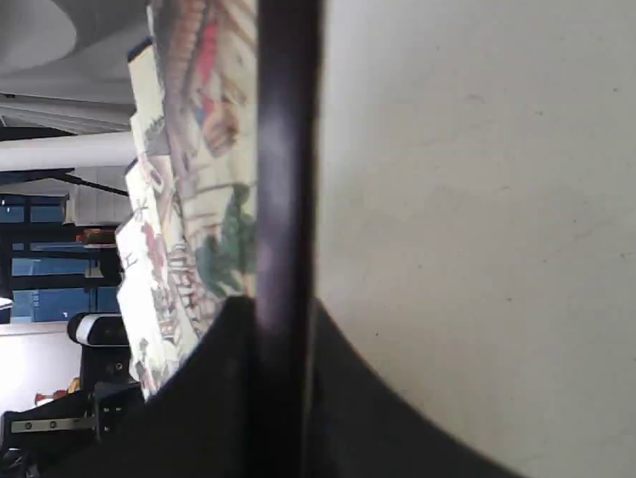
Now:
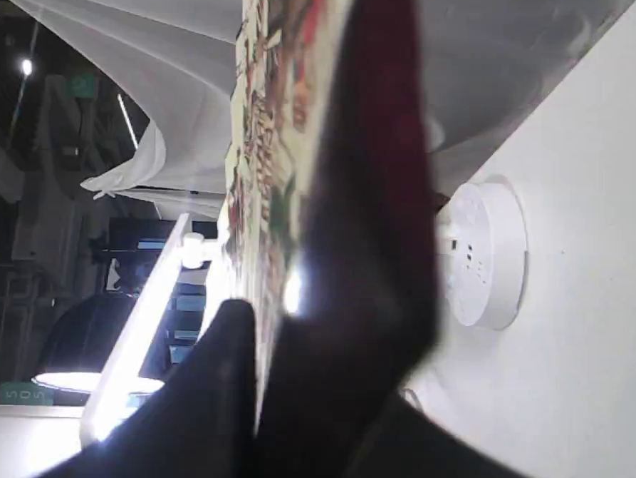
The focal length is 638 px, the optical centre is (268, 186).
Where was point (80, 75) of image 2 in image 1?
out of view
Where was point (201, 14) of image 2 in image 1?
out of view
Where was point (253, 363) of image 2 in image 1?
on the gripper
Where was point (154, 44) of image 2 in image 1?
out of view
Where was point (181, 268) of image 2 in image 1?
out of view
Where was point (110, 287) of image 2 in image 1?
out of view
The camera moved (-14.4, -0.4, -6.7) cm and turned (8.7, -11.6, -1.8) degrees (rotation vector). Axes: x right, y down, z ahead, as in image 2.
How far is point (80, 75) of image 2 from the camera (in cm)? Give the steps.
Match in image 1: out of view, so can't triangulate
Depth ≈ 536.0 cm
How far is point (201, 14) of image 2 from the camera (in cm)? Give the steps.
Match in image 1: out of view, so can't triangulate
Depth ≈ 168.5 cm
